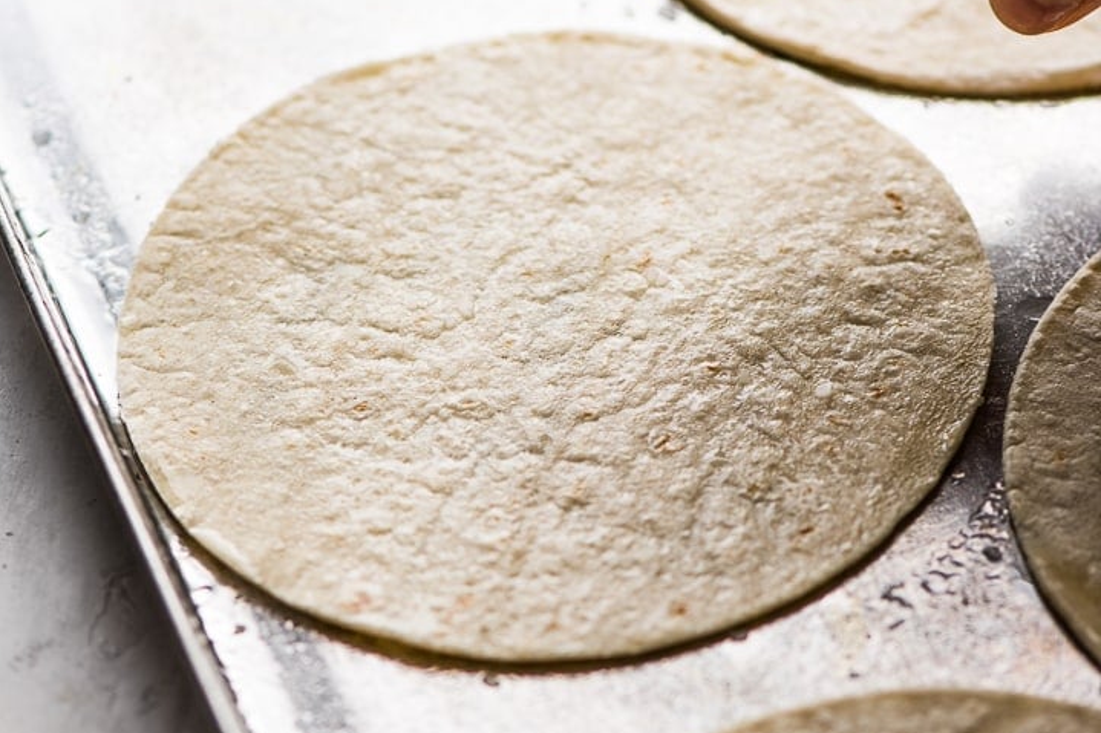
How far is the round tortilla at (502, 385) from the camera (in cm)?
70.0
